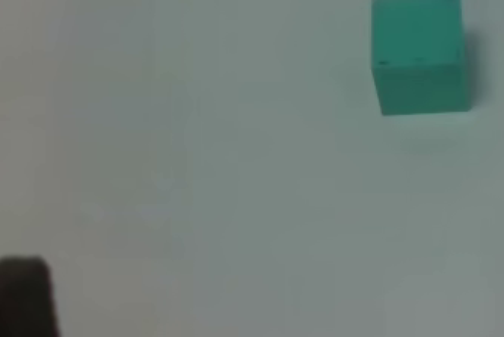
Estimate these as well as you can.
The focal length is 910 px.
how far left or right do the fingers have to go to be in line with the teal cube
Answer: 1.4 inches right.
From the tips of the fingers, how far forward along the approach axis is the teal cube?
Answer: 10.4 inches.
